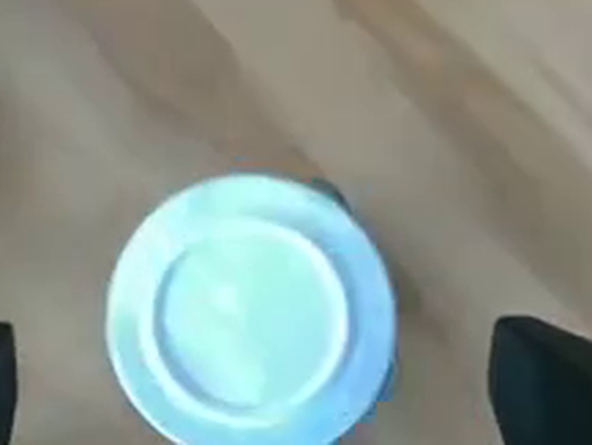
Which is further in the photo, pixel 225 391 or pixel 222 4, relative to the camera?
pixel 222 4

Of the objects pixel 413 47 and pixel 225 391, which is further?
pixel 413 47

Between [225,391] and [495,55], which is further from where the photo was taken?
[495,55]

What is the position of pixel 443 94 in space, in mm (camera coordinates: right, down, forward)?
(39, -35, 247)

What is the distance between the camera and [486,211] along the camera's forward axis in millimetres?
244

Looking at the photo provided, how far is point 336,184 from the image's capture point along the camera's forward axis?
0.246m

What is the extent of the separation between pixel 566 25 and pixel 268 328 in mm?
134

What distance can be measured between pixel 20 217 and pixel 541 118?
0.147 meters

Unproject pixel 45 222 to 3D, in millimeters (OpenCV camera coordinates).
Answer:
(-73, 0, 250)

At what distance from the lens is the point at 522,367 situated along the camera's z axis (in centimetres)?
10.2

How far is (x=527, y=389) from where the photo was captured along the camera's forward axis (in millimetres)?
101

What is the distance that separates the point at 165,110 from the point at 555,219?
109 millimetres

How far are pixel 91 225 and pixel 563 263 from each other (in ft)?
0.418

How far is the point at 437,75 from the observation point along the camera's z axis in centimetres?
24.8

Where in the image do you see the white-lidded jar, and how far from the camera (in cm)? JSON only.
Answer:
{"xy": [246, 315], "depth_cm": 16.4}

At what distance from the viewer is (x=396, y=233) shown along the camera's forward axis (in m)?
0.245

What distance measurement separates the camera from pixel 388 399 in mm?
241

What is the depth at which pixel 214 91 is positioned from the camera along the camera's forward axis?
9.86 inches
